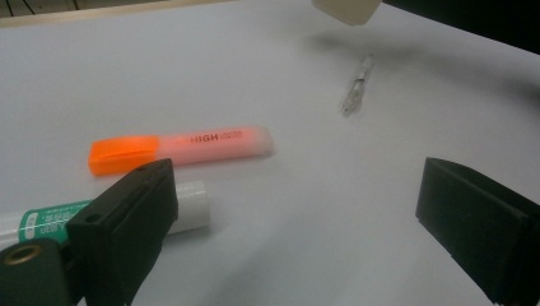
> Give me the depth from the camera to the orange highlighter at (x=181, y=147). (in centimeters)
~18.8 cm.
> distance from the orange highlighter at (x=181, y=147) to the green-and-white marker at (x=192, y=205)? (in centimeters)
~5.6 cm.
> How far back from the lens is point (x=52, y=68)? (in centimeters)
~26.1 cm.
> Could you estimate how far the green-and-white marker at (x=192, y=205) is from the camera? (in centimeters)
~14.7 cm.
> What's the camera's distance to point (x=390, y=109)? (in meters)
~0.279 m.
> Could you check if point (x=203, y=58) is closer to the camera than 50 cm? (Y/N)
Y.
